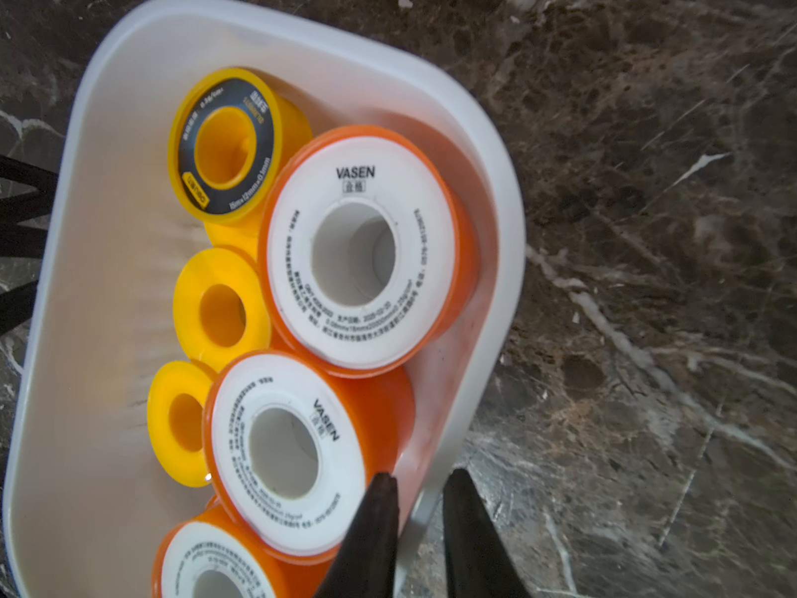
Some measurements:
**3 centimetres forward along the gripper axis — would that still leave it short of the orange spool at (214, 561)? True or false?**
False.

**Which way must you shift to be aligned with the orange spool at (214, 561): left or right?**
Left, I think.

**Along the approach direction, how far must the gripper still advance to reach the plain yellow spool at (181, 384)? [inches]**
I'd say 2.5 inches.

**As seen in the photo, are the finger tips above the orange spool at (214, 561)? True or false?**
True.

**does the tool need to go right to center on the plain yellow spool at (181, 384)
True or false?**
False.

